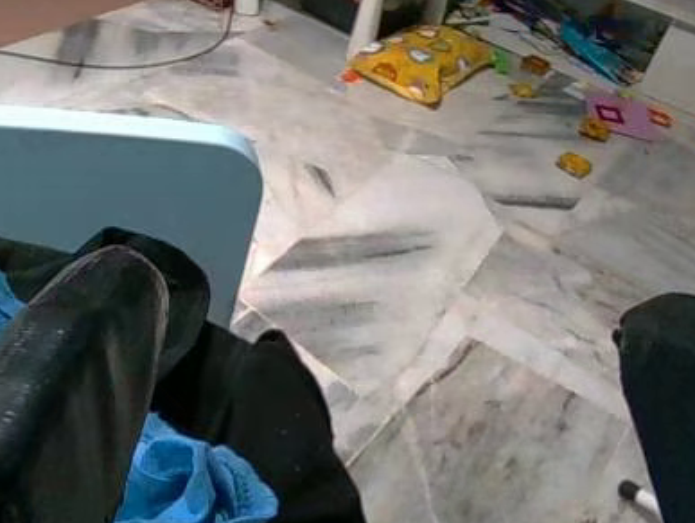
Tell me if point column 176, row 443 is nearer to the camera than 0.46 ft. Write 1 for yes and 0 for no.
0
At what distance from the camera does point column 466, row 252 appear?
4.4 ft
What depth would a depth sensor at the camera report for point column 510, row 292?
4.2 ft
Next, the distance between point column 466, row 252 and point column 609, row 301.
0.9 ft
Can you tell me whether point column 410, row 327 or point column 437, row 56 is closer to the camera?
point column 410, row 327
